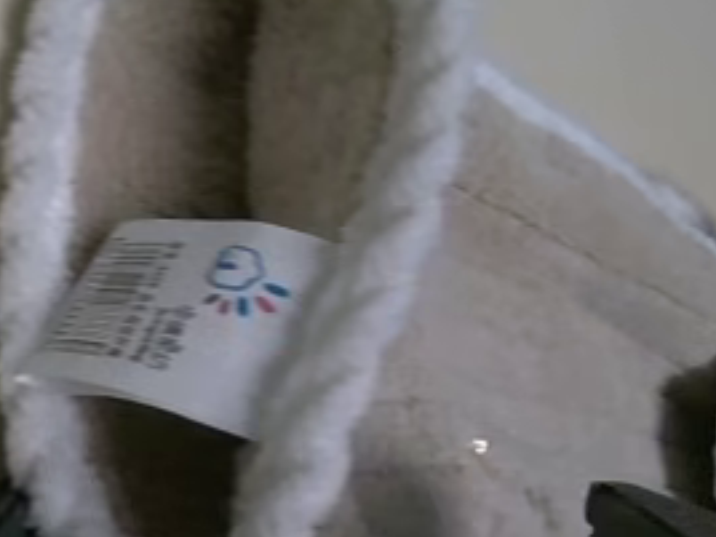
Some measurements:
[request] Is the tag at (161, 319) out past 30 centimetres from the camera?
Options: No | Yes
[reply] No
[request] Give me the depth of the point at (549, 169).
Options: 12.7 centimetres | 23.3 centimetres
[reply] 23.3 centimetres
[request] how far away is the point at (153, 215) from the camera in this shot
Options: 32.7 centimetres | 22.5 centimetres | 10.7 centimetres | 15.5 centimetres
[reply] 15.5 centimetres
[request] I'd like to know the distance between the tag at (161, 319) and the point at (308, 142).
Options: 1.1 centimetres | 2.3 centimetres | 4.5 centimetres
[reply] 4.5 centimetres
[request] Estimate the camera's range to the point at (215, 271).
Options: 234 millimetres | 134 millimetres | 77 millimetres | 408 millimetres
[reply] 134 millimetres
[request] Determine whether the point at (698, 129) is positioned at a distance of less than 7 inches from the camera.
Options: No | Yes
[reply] No
